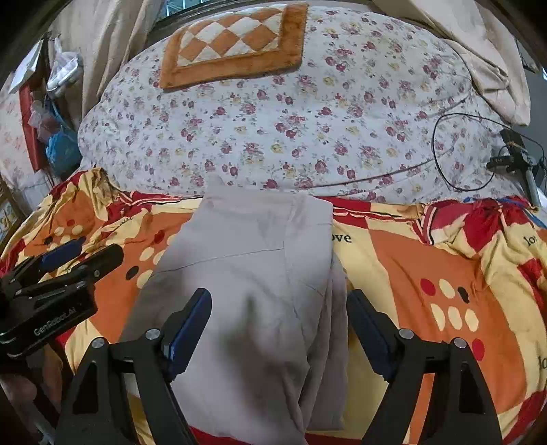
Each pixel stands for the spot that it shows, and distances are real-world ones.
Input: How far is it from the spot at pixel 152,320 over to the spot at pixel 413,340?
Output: 8.4 inches
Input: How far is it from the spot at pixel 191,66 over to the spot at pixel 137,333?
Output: 23.2 inches
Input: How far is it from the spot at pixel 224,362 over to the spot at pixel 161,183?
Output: 20.3 inches
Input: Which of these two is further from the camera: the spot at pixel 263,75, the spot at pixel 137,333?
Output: The spot at pixel 263,75
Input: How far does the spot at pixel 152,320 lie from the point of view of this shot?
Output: 6.7 inches
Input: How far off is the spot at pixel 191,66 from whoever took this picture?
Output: 15.2 inches
